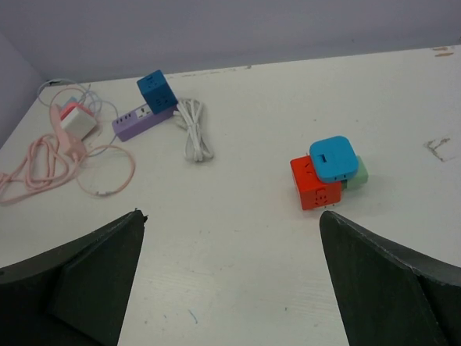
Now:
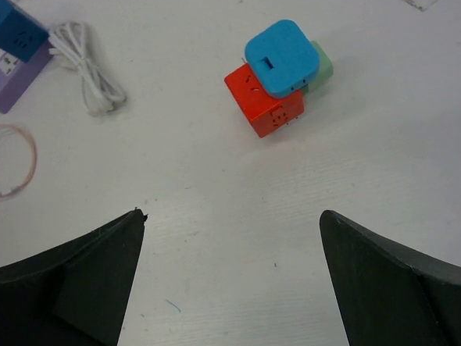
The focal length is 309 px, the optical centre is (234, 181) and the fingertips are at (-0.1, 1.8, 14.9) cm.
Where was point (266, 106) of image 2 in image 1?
[314, 185]
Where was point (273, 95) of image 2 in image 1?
[321, 179]
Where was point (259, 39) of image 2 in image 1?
[321, 143]
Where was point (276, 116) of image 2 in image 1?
[319, 196]
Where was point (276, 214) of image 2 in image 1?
[298, 270]
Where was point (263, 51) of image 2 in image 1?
[322, 150]
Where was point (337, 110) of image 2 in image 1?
[364, 209]
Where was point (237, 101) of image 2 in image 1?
[295, 177]
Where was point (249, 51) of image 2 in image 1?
[313, 148]
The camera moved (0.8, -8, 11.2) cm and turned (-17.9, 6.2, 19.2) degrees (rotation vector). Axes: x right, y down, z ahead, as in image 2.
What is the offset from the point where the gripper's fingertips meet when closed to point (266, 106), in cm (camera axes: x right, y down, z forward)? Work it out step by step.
Same point in image 1: (314, 185)
Lens distortion: small
With the camera's turn undone = (314, 185) rotated by (17.9, -6.2, -19.2) degrees = (263, 66)
Parallax in y = 66 - 106 = -40 px
Pixels from centre = 66 - 181 = -115 px
Depth = (focal length * move down - pixels from centre * move ahead) / parallax = (309 * (-8) - (-115) * 11.2) / (-40) = (-2472 - (-1288)) / (-40) = -1184 / (-40) = 29.6 cm
Right of the camera = (x - centre x) * depth / focal length = (266 - 234) * 29.6 / 309 = 3.1 cm
Down from the camera = (y - centre y) * depth / focal length = (106 - 181) * 29.6 / 309 = -7.2 cm
From the fingertips = (right, down, depth) - fingertips = (3.1, -7.2, 29.6) - (-0.1, 1.8, 14.9) = (3.2, -9.0, 14.7) cm
Between the fingers? no
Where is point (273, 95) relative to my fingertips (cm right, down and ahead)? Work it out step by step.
Same point in image 1: (321, 179)
Lens distortion: small
With the camera's turn undone = (321, 179) rotated by (17.9, -6.2, -19.2) degrees = (268, 57)
Parallax in y = 57 - 95 = -38 px
Pixels from centre = 57 - 181 = -124 px
Depth = (focal length * move down - pixels from centre * move ahead) / parallax = (309 * (-8) - (-124) * 11.2) / (-38) = (-2472 - (-1388.8)) / (-38) = -1083.2 / (-38) = 28.5 cm
Right of the camera = (x - centre x) * depth / focal length = (273 - 234) * 28.5 / 309 = 3.6 cm
Down from the camera = (y - centre y) * depth / focal length = (95 - 181) * 28.5 / 309 = -7.9 cm
From the fingertips = (right, down, depth) - fingertips = (3.6, -7.9, 28.5) - (-0.1, 1.8, 14.9) = (3.7, -9.7, 13.6) cm
Between the fingers? no
